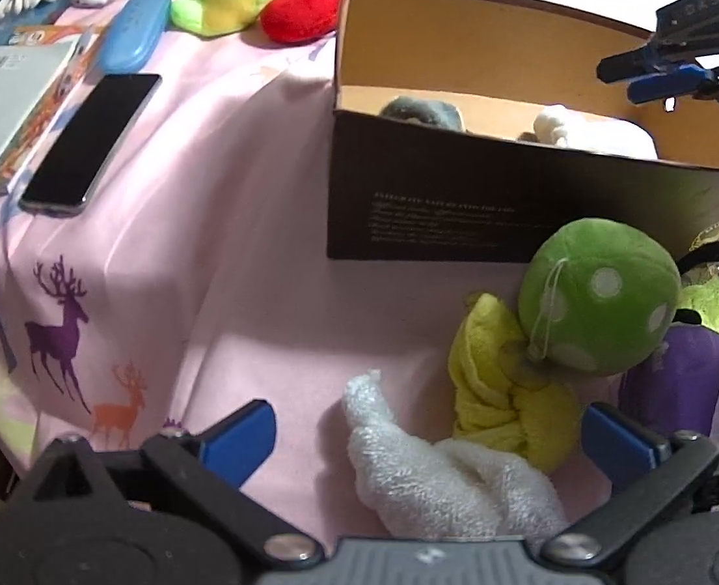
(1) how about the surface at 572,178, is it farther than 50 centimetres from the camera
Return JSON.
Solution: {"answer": false}
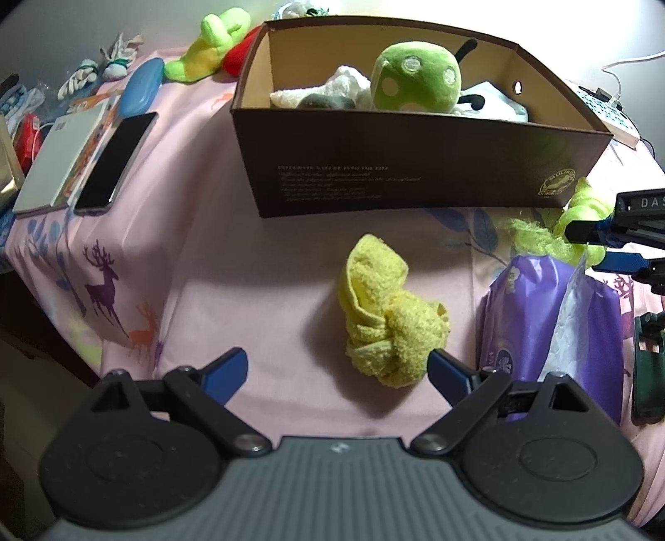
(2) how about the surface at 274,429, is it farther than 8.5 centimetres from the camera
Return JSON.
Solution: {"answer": true}
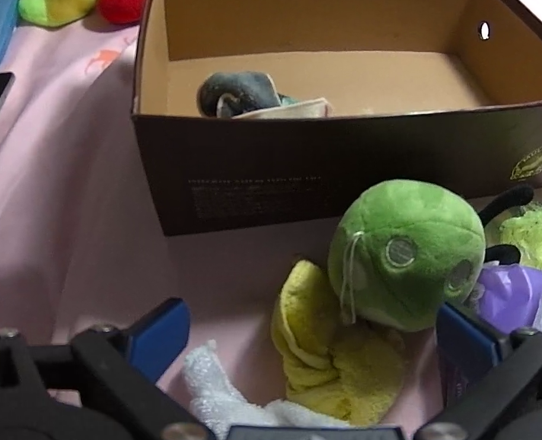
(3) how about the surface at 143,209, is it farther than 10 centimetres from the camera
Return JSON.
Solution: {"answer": true}
